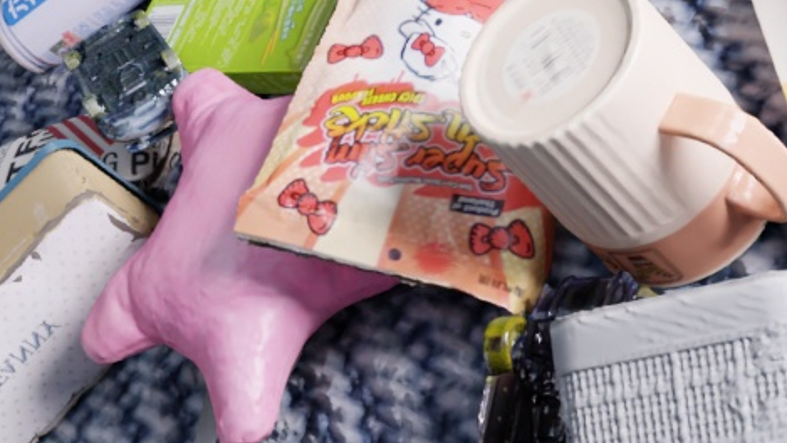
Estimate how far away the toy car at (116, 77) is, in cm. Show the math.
Edges: (101, 28), (159, 134)
True span ~ 6.4 cm
Apparent span = sqrt((159 - 101)**2 + (134 - 28)**2) = 121 px
Focal length ~ 1540 px
Distance = focal length * true span / apparent span = 1540 * 6.4 / 121 = 81.5 cm
